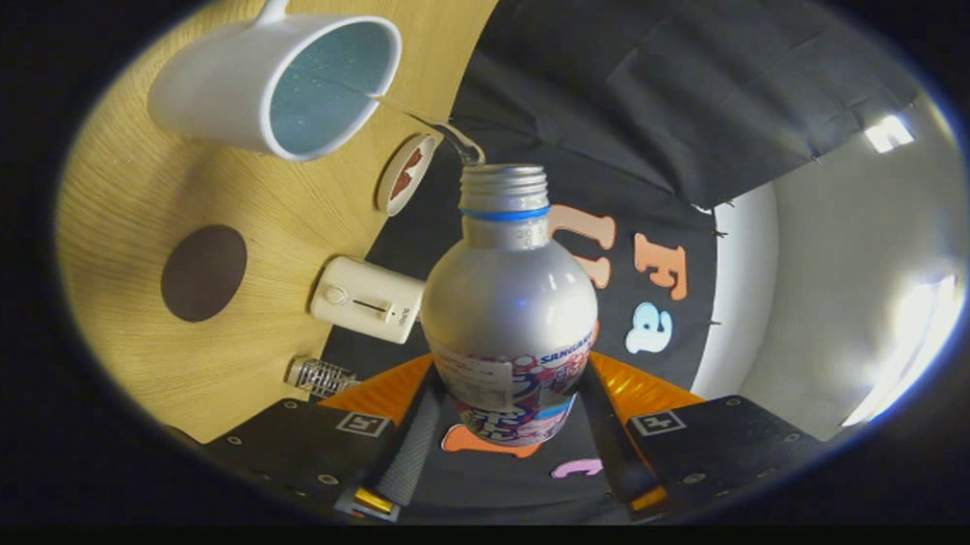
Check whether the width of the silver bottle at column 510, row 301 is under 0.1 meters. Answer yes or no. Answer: yes
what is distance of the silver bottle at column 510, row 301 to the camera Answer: around 9.1 centimeters
